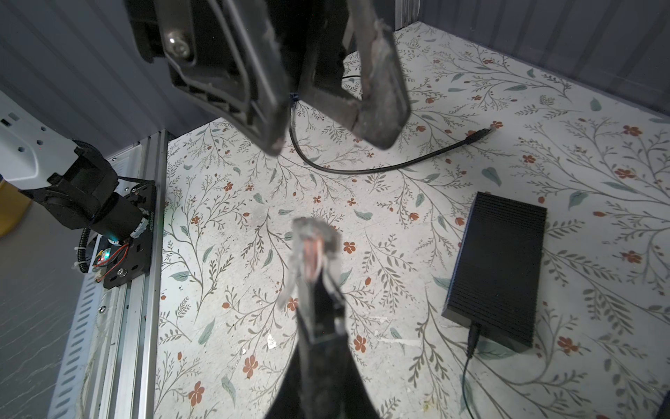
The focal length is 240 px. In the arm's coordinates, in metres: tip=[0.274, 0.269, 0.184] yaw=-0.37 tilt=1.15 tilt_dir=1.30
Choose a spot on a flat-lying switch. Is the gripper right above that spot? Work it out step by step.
Flat-lying switch: pixel (496, 267)
Spot straight below the gripper: (358, 375)
Error right in the image ≈ 0.146 m
Error up in the image ≈ 0.077 m
Image right, in the arm's axes = (cos(yaw), sin(yaw)) = (cos(-0.37), sin(-0.37)) = (0.932, -0.362)
Image up, in the arm's axes = (-sin(yaw), cos(yaw)) = (0.362, 0.932)
Move = error right · image right + error up · image up = 0.146 · (0.932, -0.362) + 0.077 · (0.362, 0.932) = (0.164, 0.019) m
Goal = tip + move = (0.274, 0.269) + (0.164, 0.019) = (0.438, 0.288) m
Length of the move = √(0.164² + 0.019²) = 0.165 m
Lined up (within 0.02 m)? 0.165 ≥ 0.02, so no
